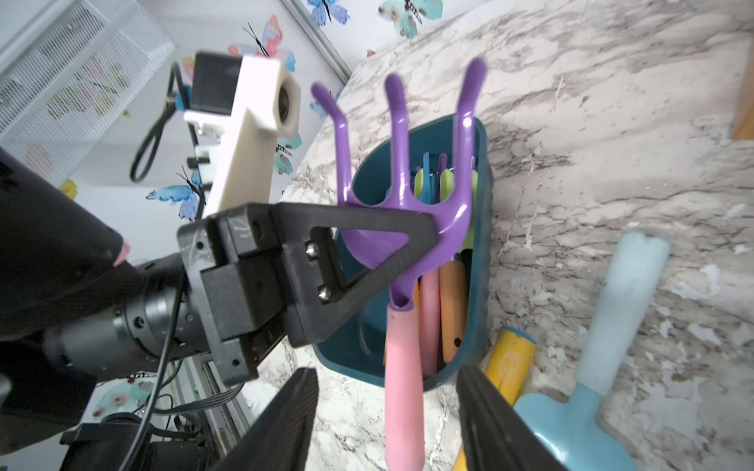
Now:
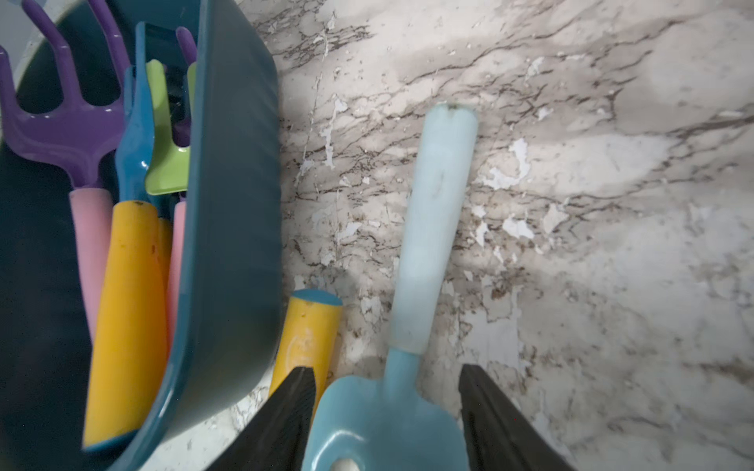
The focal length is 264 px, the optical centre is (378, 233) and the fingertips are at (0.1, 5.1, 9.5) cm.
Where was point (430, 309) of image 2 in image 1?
[613, 370]
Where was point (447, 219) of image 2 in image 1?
[636, 312]
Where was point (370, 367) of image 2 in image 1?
[553, 395]
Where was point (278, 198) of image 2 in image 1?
[489, 263]
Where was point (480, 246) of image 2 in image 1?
[663, 337]
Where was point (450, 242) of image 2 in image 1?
[636, 328]
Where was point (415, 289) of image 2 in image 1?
[603, 352]
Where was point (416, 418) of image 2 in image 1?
[595, 441]
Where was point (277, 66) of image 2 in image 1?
[493, 174]
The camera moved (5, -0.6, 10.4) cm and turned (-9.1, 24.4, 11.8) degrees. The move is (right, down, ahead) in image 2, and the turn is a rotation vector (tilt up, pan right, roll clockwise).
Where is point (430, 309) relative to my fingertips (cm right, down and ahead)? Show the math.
In image 1: (613, 370)
Lens distortion: small, but non-square pixels can throw off triangulation
Depth ≈ 10.8 cm
Right of the camera ≈ 2.1 cm
Down from the camera ≈ 2.9 cm
From the fingertips = (right, down, depth) − fingertips = (2.1, 2.9, 10.8) − (0.1, 5.1, 9.5) = (2.0, -2.2, 1.3) cm
If I closed now, would that point be between the fingertips? no
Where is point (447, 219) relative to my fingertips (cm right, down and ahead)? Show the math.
In image 1: (636, 312)
Lens distortion: small
Without the rotation = (636, 312) rotated by (9.1, -24.4, -11.8) degrees = (475, 224)
Shift in x = 475 − 447 = 28 px
Pixels from centre = 475 − 378 = 97 px
Depth = (focal length × move right − pixels from centre × move ahead) ÷ shift = (264 × 5 − 97 × 10.4) ÷ 28 = (1320 − 1008.8) ÷ 28 = 311.2 ÷ 28 = 11.1 cm
Right of the camera = (x − centre x) × depth ÷ focal length = (447 − 378) × 11.1 ÷ 264 = 2.9 cm
Down from the camera = (y − centre y) × depth ÷ focal length = (219 − 233) × 11.1 ÷ 264 = -0.6 cm
From the fingertips = (right, down, depth) − fingertips = (2.9, -0.6, 11.1) − (0.1, 5.1, 9.5) = (2.8, -5.7, 1.6) cm
If I closed now, would that point be between the fingertips? no
